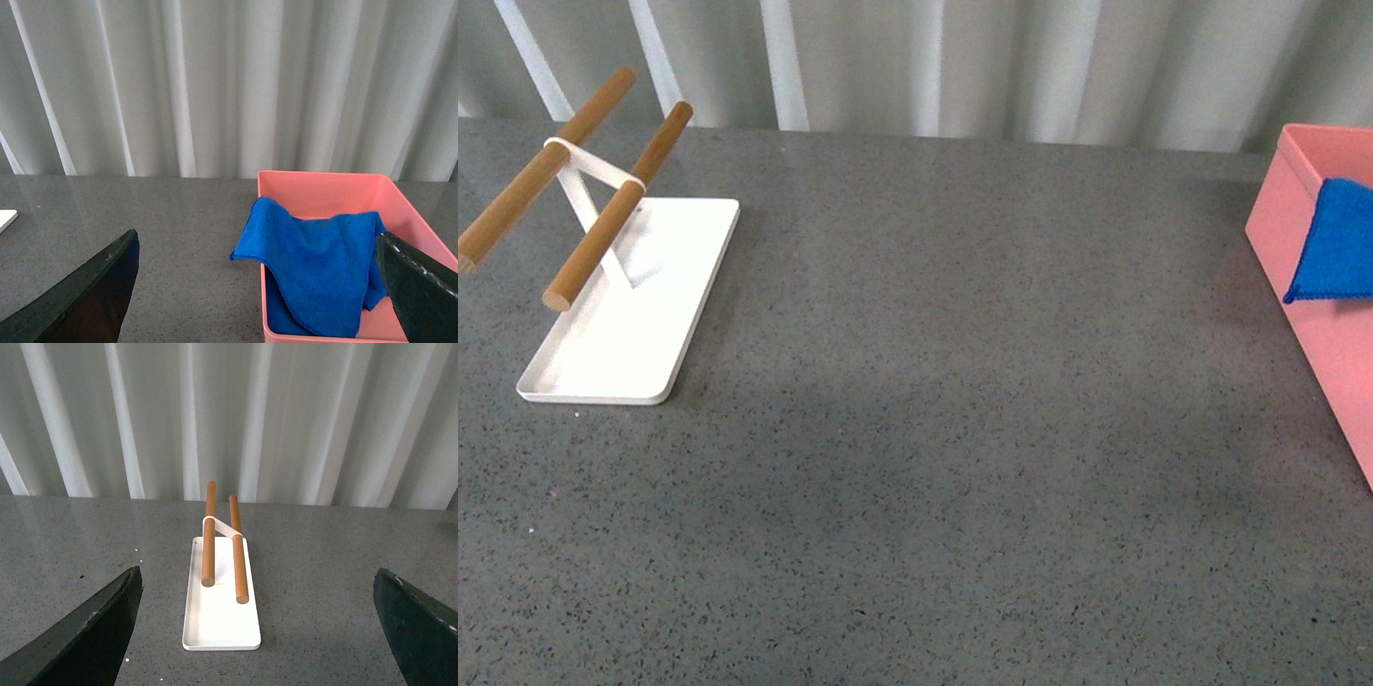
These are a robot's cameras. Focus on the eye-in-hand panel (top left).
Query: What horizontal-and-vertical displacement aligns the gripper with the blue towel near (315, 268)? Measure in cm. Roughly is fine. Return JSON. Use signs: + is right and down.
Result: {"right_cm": 11, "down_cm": 24}
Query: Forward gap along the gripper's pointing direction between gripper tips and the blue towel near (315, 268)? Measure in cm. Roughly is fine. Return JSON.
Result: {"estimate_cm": 20}
